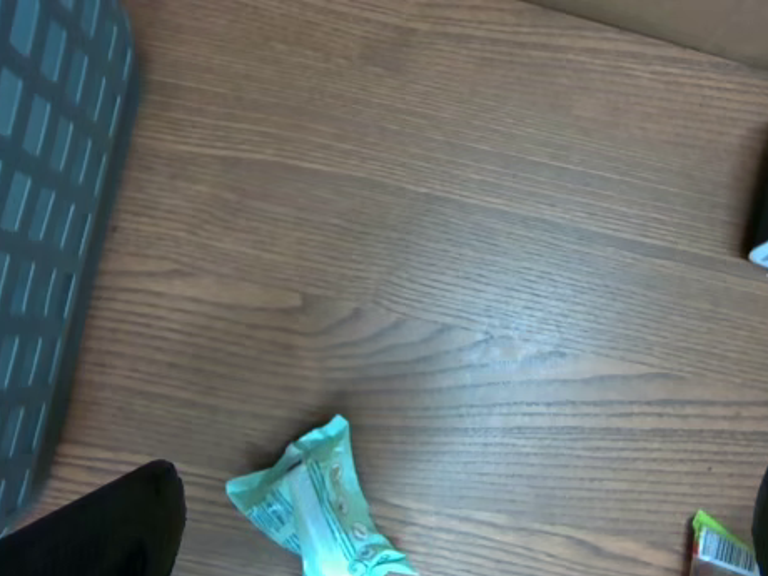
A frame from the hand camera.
<question>how far ahead along the gripper direction is the green packet @ [301, 500]
In mm, please. No need to be exact. Write numbers in words.</question>
<answer>one hundred sixty millimetres</answer>
<question>How big is the sideways gap from the hand to the green packet @ [301, 500], and which way (mm)? No need to be exact. Write numbers in words.</question>
<answer>left ninety-two millimetres</answer>
